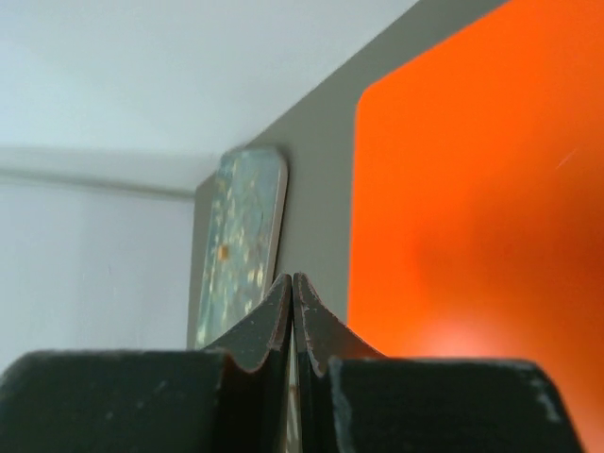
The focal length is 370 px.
(1) Could you tell me how far apart pixel (592, 227) and pixel (19, 74) really are? Round it. Tell me briefly.
Solution: Just about 0.57 m.
(2) What distance is pixel (294, 36) from the camera at? Round it. Tell me briefly.
Solution: Looks like 0.36 m.
(3) Between pixel (98, 229) and pixel (592, 227), which is at greater depth? Tell me briefly.
Solution: Looks like pixel (98, 229).
(4) Judging from the image, how far is pixel (368, 140) from pixel (98, 229)? Round it. Tell me briefly.
Solution: 0.90 m
